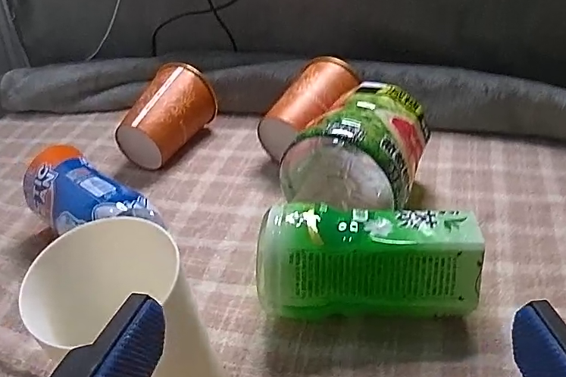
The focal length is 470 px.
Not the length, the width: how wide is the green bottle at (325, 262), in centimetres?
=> Best guess: 5.4 centimetres.
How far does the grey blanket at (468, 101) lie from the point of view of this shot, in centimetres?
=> Approximately 40.4 centimetres.
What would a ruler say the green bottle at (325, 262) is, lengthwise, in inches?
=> Looks like 4.5 inches.
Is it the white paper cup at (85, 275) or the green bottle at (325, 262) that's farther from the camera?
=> the green bottle
